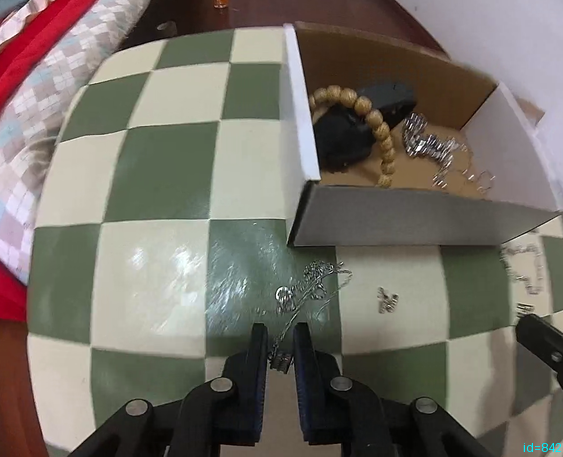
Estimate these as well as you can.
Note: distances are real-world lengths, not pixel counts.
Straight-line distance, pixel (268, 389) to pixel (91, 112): 26.6 centimeters.
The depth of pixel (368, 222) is 12.9 centimeters.
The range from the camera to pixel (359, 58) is 15.8 centimeters.
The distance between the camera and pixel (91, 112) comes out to 19.3 centimeters.
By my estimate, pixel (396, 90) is 14.8 centimeters from the camera.
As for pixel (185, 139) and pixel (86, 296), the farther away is pixel (185, 139).
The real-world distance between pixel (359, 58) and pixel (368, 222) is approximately 11.9 centimeters.
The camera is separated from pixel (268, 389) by 13.1 centimeters.
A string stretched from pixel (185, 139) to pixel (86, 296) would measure 12.6 centimeters.
